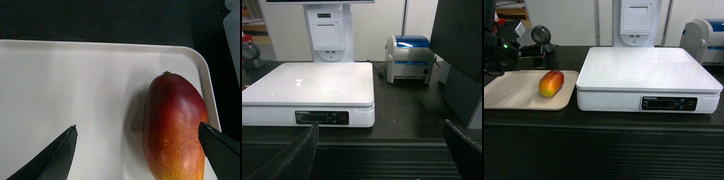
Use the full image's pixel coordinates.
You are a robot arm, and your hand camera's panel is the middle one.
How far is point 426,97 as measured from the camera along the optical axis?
53.6cm

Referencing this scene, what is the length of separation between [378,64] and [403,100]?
0.334m

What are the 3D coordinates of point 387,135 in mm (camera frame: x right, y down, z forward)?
(59, 107, 384)

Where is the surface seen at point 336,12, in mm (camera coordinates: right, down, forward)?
(-102, -292, 543)

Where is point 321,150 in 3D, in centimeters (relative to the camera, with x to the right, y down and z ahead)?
(-11.0, 14.7, 38.8)

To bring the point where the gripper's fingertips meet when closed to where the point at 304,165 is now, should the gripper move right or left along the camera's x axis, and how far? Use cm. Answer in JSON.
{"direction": "left", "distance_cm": 4.0}

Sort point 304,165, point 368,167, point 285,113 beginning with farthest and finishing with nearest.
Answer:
point 368,167
point 285,113
point 304,165

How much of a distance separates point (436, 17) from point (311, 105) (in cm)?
44.3

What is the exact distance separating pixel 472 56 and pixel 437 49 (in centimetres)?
15.6

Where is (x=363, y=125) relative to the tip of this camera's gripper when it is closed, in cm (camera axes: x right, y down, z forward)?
(-0.9, 5.7, 27.4)

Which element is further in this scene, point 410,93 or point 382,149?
point 410,93

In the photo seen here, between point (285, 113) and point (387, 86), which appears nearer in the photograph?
point (285, 113)

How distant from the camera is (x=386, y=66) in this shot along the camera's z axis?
671mm

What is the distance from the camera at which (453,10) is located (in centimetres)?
35.9

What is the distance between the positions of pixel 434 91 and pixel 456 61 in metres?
0.246

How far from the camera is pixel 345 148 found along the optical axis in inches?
15.18

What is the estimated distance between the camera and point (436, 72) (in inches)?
28.49

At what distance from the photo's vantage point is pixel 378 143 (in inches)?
14.99

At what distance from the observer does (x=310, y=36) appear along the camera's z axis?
2.008ft

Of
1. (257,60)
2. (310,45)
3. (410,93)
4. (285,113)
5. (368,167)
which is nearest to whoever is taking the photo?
(285,113)

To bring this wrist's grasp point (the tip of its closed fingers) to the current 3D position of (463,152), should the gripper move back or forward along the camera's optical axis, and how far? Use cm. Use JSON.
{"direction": "back", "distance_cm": 2.1}

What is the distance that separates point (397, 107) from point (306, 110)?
0.906ft

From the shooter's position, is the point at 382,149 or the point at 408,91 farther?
the point at 408,91

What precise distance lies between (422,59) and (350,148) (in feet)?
1.372

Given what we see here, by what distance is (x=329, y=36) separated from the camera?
0.584 meters

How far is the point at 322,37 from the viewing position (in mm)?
585

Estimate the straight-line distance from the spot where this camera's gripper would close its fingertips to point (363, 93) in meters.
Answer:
0.289
